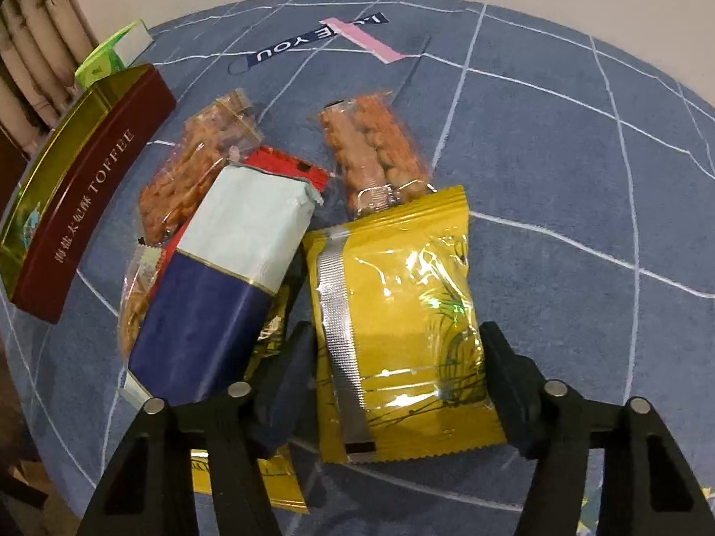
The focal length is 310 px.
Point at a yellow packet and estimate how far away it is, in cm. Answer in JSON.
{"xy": [398, 308], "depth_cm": 10.7}
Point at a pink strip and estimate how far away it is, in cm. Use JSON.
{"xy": [363, 38], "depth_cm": 22.7}
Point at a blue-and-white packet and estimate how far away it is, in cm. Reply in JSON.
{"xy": [221, 288], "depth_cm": 9.8}
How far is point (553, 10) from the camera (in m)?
0.238
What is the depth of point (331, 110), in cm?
15.7
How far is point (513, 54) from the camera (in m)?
0.212
